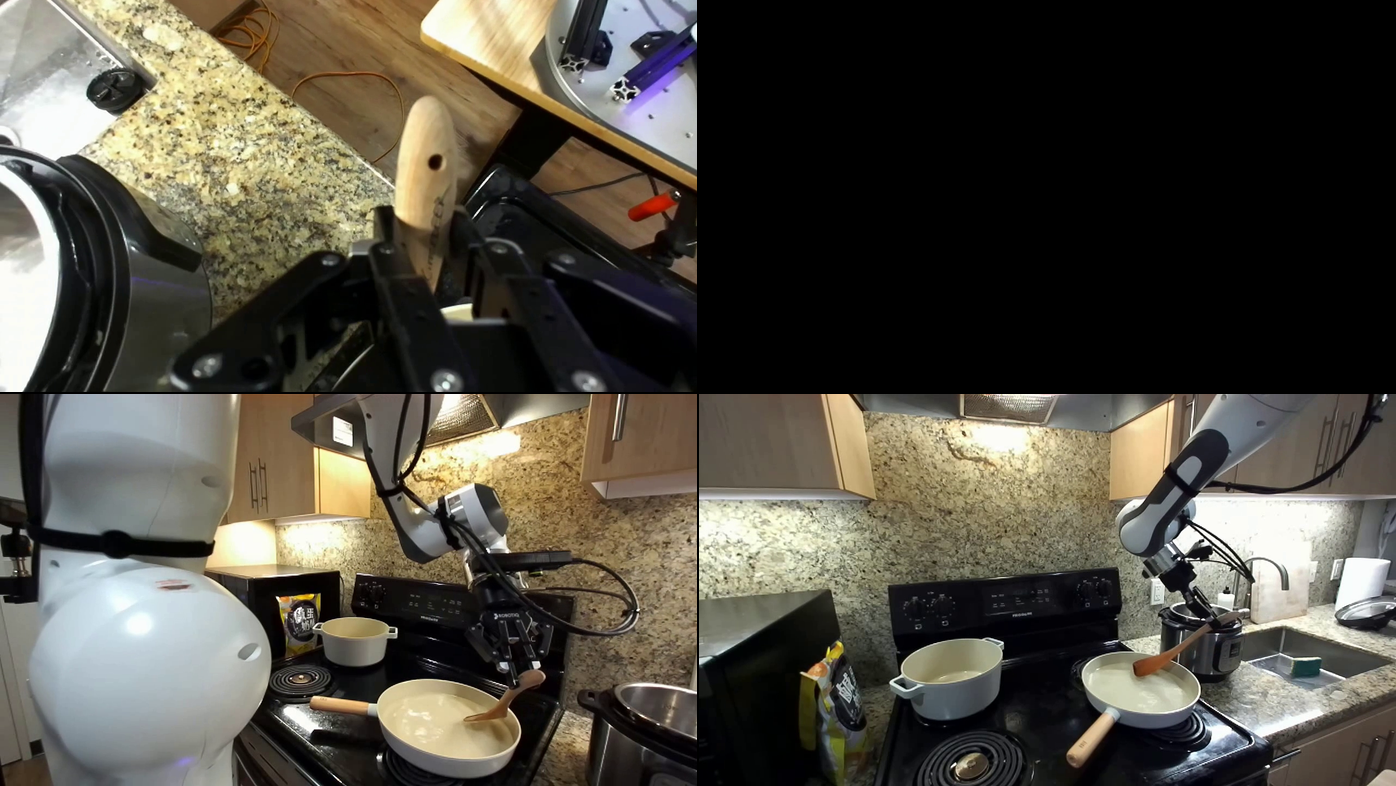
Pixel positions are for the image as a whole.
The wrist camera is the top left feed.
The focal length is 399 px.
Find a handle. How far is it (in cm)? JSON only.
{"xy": [427, 142], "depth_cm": 14.2}
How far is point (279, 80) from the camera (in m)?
1.52
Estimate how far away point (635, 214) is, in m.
0.56
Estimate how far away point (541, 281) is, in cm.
10.2
